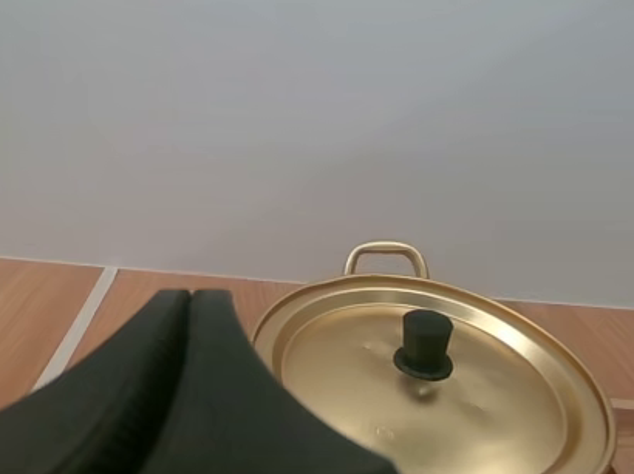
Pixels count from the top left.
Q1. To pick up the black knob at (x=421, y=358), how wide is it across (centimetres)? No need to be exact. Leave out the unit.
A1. 2

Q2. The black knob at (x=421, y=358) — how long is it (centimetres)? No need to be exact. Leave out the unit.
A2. 3

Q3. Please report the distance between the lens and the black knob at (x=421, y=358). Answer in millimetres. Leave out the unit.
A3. 282

